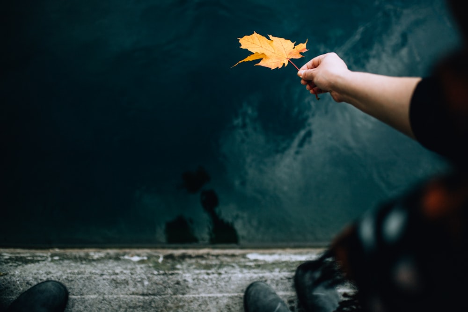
How far does the yellow maple leaf lie from the point of view of this shot (millimetres)? 664
